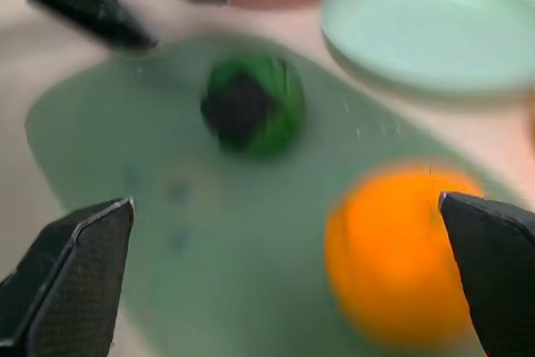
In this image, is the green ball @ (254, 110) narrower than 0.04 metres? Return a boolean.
false
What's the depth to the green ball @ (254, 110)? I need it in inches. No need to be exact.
approximately 9 inches
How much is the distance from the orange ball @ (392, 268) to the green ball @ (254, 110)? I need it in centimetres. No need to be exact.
approximately 12 centimetres
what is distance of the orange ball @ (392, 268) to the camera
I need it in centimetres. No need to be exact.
approximately 16 centimetres
